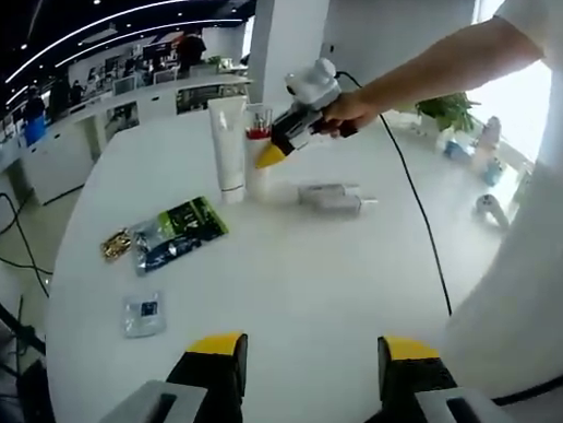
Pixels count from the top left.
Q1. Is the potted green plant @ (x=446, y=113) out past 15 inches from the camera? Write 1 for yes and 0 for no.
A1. 1

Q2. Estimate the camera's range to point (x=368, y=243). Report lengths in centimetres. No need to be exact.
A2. Approximately 34 centimetres.

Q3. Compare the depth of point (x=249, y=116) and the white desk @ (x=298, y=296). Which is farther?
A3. Point (x=249, y=116), by depth.

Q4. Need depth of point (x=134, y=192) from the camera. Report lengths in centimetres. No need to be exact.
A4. Roughly 44 centimetres.

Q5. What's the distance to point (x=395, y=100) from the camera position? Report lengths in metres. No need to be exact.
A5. Estimated at 0.30 metres.

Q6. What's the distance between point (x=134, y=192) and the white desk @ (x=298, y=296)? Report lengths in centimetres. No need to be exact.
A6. The distance is about 41 centimetres.

